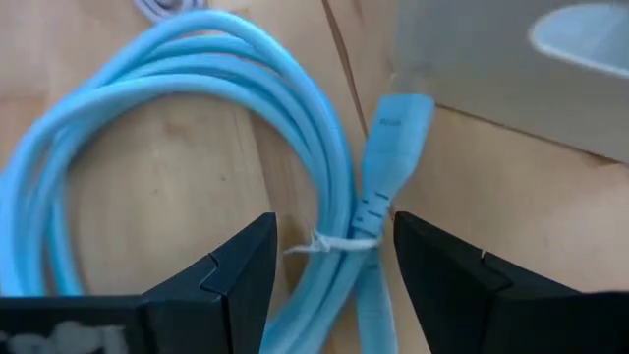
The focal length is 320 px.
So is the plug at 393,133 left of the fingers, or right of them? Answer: Right.
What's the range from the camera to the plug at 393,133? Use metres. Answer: 0.102 meters.
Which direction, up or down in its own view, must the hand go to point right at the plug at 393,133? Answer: Up.
